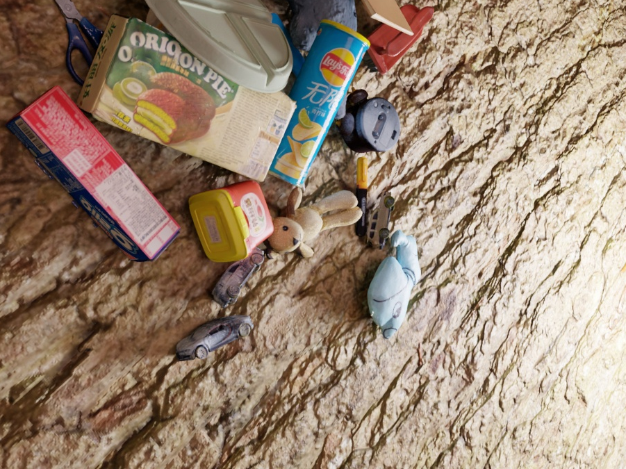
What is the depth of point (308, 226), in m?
0.851
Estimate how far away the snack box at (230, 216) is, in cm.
80.1
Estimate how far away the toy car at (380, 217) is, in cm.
98.6
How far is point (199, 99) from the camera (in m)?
0.716
